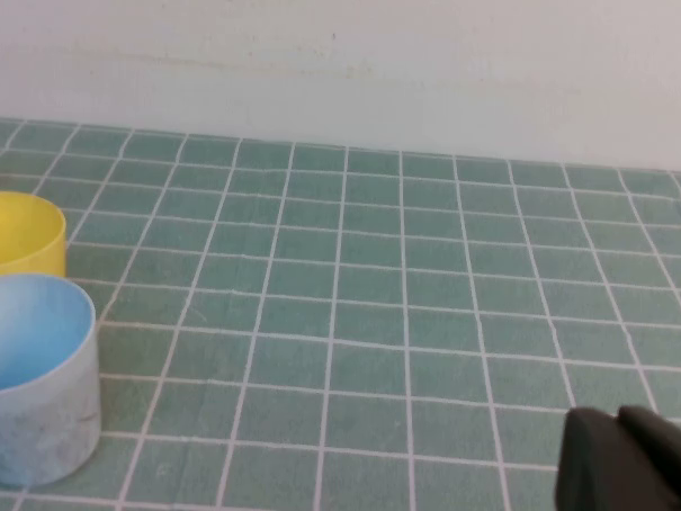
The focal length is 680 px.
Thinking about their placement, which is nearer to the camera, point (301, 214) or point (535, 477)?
point (535, 477)

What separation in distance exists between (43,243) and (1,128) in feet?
0.89

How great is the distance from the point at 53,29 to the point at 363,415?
1.392 ft

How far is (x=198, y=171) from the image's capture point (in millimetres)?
576

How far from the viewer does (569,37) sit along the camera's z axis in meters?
0.56

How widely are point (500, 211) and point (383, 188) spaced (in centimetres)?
9.8

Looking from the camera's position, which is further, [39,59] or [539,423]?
[39,59]

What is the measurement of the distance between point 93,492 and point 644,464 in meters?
0.31

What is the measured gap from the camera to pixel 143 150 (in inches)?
23.43

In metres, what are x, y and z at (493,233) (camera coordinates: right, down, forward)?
(0.120, -0.017, 0.538)

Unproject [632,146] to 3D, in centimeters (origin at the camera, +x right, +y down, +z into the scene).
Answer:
(25.9, -9.7, 61.5)

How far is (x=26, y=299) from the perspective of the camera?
0.34m

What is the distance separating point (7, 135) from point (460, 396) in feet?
1.48

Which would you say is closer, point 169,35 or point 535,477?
point 535,477

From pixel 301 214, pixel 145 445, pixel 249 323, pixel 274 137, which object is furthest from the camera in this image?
pixel 274 137

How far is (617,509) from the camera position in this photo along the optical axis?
80 millimetres

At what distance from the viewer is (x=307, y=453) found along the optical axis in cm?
36.9

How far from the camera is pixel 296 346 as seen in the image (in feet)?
1.41

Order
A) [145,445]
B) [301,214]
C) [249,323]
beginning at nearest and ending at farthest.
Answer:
[145,445], [249,323], [301,214]

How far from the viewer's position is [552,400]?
41.2 centimetres

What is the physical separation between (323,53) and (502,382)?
0.32 meters

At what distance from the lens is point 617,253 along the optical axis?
53.0 centimetres

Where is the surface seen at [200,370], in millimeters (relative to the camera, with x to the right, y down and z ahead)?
(-84, 70, 408)
